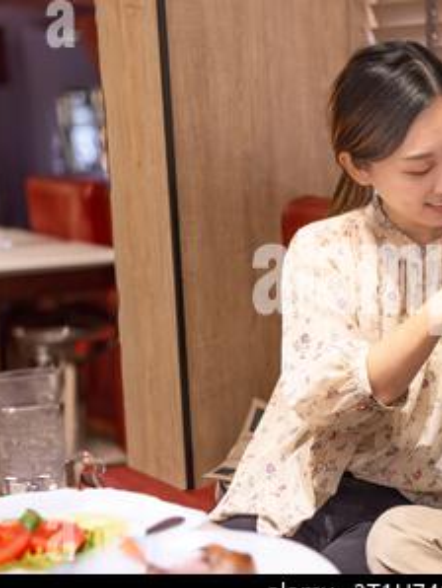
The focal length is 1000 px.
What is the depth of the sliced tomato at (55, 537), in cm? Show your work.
Endpoints: (31, 535), (88, 538)
True span ~ 6.5 cm
Span in pixels = sqrt((88 - 31)**2 + (538 - 535)**2) = 57 px
Depth = focal length * true span / span in pixels = 1000 * 6.5 / 57 = 114.0 cm
